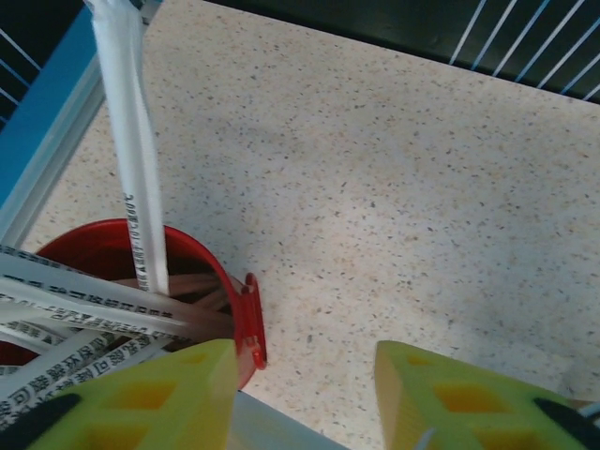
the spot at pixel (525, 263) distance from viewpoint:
25.5 cm.
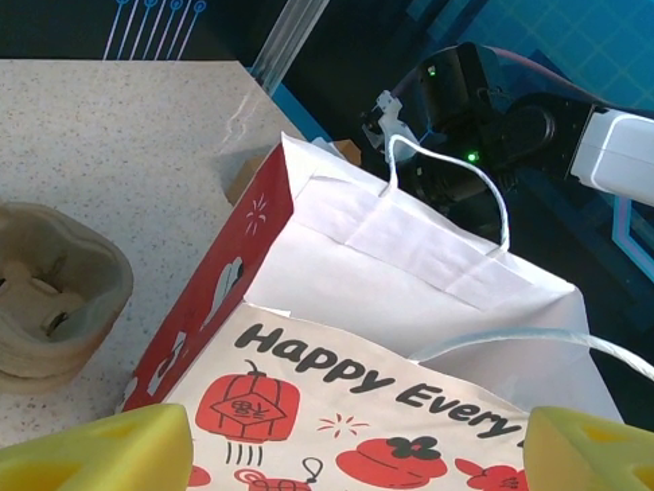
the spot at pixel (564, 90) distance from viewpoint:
61.4 cm.
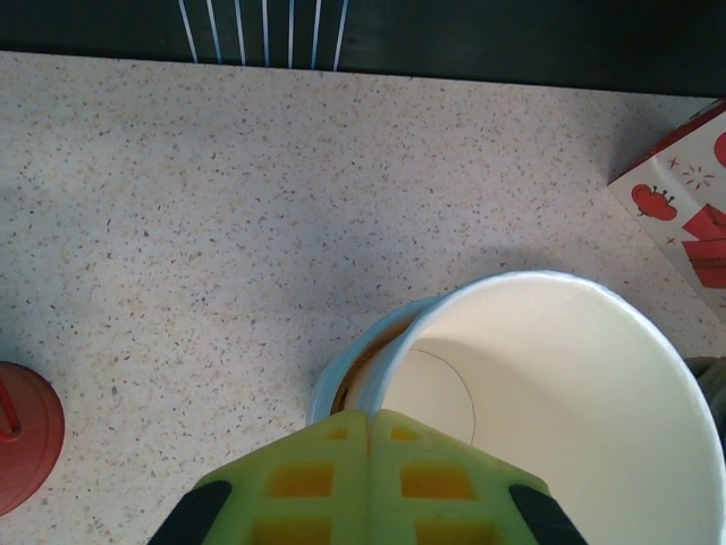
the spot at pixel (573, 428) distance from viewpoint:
13.8 cm.
